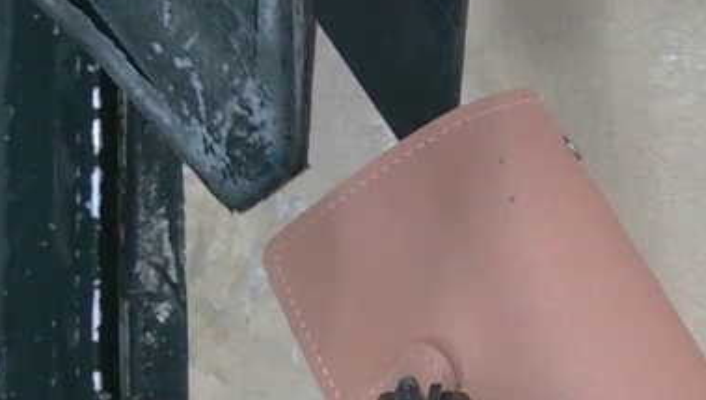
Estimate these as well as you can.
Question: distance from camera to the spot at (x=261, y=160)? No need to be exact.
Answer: The depth is 4 in.

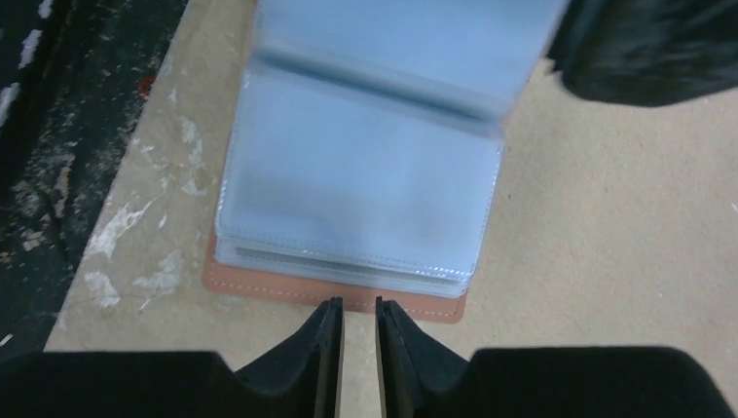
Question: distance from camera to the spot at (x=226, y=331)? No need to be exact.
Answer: The depth is 6 in.

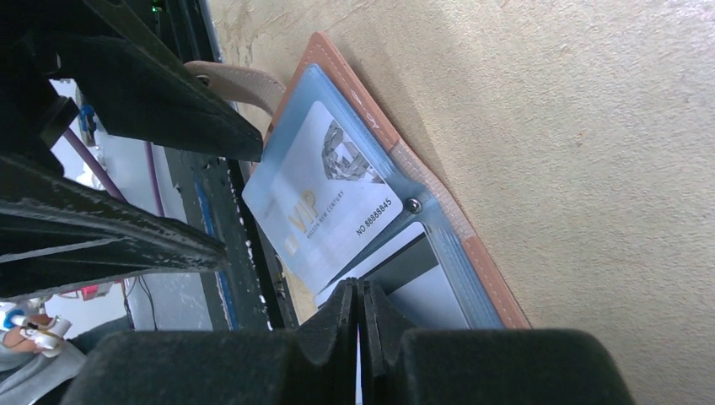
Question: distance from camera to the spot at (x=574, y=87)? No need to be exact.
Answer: The depth is 4 in.

